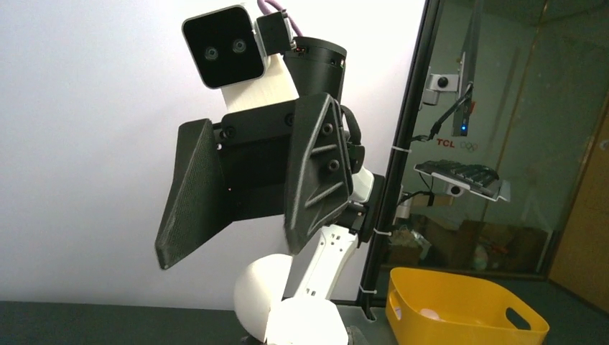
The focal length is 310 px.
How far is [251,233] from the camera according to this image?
723 mm

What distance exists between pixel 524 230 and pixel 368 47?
3.34 meters

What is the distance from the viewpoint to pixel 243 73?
189 mm

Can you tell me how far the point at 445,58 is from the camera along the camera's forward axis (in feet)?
8.39

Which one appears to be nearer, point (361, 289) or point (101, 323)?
point (101, 323)

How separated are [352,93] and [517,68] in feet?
9.03

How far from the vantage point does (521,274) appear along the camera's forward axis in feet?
10.79

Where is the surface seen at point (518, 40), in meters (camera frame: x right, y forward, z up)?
(1.811, 2.640, 1.148)

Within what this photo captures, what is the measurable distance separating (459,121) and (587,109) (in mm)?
3440

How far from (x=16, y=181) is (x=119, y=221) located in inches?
7.78

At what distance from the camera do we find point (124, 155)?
0.63 metres

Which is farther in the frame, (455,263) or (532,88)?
(455,263)

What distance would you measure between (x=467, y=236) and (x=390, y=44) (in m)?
2.88

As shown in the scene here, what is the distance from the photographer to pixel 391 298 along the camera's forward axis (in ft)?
2.40

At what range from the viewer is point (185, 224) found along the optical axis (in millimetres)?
145

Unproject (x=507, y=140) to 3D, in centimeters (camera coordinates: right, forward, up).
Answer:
(184.3, 285.1, 31.7)

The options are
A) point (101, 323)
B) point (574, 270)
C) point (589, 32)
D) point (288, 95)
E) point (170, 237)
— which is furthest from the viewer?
point (574, 270)

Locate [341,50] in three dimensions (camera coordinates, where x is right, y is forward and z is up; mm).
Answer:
(30, 271, 108)

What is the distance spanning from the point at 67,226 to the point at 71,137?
186 mm

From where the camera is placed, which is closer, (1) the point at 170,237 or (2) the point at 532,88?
(1) the point at 170,237

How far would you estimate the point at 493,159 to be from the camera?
2.87m

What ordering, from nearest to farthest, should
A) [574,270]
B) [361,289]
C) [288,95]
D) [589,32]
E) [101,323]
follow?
[288,95]
[101,323]
[361,289]
[589,32]
[574,270]

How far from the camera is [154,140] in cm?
63.7
